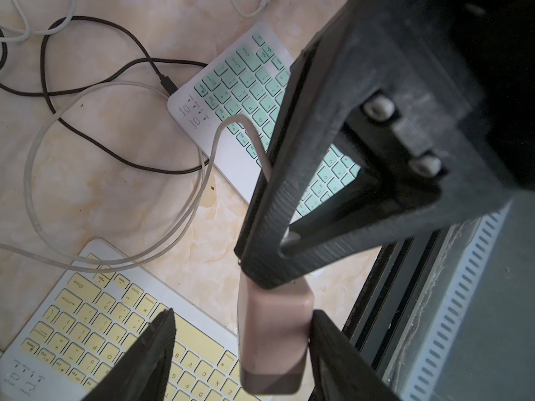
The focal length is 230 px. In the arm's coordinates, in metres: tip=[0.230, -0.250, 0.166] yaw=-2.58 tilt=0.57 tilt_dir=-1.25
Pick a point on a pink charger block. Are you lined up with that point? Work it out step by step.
Pink charger block: at (273, 339)
Where the gripper would land: (238, 325)
Error right in the picture ≈ 0.011 m
Error up in the picture ≈ -0.001 m
Picture right, in the arm's axes = (cos(yaw), sin(yaw)) = (cos(-2.58), sin(-2.58)) = (-0.846, -0.533)
Picture up, in the arm's axes = (-sin(yaw), cos(yaw)) = (0.533, -0.846)
Move = error right · picture right + error up · picture up = 0.011 · (-0.846, -0.533) + (-0.001) · (0.533, -0.846) = (-0.010, -0.005) m
Goal = tip + move = (0.230, -0.250) + (-0.010, -0.005) = (0.220, -0.255) m
Distance to move = √((-0.010)² + (-0.005)²) = 0.011 m
Lined up (within 0.02 m)? 0.011 < 0.02, so yes
